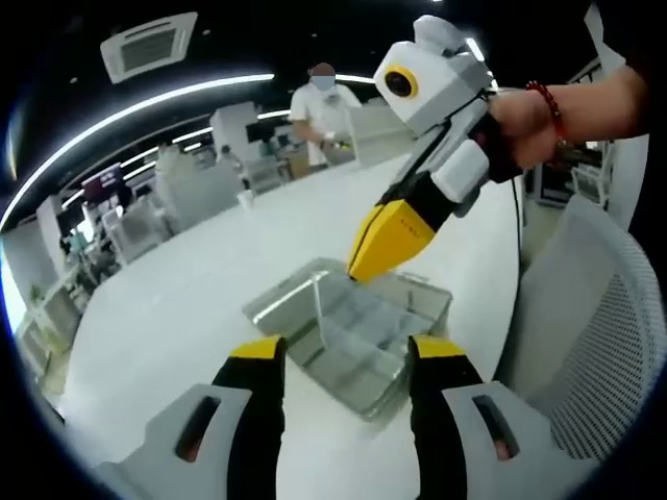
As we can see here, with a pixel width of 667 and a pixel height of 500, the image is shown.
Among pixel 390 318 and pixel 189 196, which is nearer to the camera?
pixel 390 318

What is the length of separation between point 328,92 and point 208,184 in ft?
3.560

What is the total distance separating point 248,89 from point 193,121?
157.8 centimetres

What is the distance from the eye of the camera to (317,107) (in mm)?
1397

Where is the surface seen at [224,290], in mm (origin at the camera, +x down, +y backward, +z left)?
(93, -396, 239)

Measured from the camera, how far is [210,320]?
0.321 meters

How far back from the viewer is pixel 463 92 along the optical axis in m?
0.097

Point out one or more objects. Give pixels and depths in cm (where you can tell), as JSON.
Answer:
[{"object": "large white table", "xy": [188, 313], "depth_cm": 34.2}, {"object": "clear plastic compartment box", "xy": [360, 339]}]

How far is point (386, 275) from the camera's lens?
0.930ft

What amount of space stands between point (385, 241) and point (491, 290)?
260 millimetres

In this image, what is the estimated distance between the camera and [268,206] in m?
0.896

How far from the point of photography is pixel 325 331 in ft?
0.784

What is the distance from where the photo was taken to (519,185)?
63.2 centimetres

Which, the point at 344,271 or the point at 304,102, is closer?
the point at 344,271

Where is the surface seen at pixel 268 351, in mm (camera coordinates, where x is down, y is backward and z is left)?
(49, -89, 34)

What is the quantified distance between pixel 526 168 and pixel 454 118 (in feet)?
0.282

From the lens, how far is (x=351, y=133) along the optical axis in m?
1.095

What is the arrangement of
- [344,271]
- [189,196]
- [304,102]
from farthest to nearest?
[304,102] → [189,196] → [344,271]
